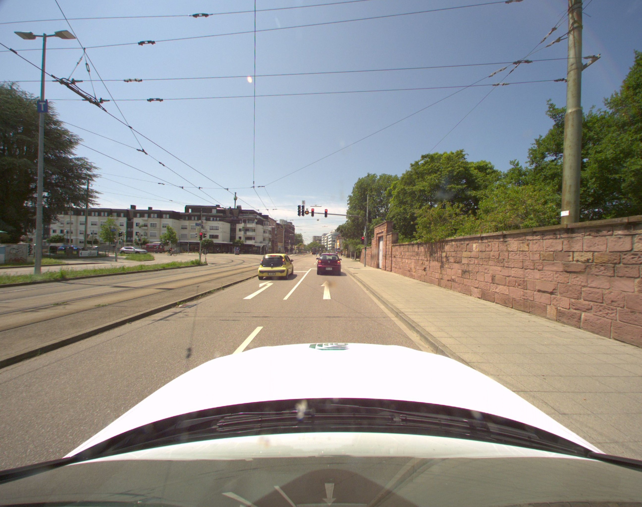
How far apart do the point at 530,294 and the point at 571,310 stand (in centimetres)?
93

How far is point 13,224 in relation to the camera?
88.0 feet

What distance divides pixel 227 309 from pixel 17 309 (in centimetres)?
484

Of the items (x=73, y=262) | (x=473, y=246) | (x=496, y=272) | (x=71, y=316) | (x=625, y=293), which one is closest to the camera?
(x=625, y=293)

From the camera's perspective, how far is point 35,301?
660 centimetres

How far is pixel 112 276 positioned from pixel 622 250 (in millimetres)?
17545

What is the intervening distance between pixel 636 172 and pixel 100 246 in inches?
4082

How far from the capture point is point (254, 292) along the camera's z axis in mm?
9086

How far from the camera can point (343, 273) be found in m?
17.0

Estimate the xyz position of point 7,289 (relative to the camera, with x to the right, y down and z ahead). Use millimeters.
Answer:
(-10904, 1247, 8237)

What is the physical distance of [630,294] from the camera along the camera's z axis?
12.1 feet

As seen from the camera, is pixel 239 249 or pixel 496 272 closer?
pixel 496 272

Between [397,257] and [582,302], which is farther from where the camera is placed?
[397,257]

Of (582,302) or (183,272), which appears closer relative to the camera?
(582,302)

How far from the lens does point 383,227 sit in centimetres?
1967

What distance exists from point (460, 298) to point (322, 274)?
10.0m

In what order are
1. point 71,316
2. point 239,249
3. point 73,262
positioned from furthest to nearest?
point 239,249 → point 73,262 → point 71,316

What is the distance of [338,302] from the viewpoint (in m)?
7.35

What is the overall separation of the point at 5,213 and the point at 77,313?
35694 mm

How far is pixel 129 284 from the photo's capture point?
998 centimetres

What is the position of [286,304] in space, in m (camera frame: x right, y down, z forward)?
(-1.15, 1.53, 7.16)

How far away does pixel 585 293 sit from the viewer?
4333 millimetres

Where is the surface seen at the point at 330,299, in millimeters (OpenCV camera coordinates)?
(148, 1514, 7761)
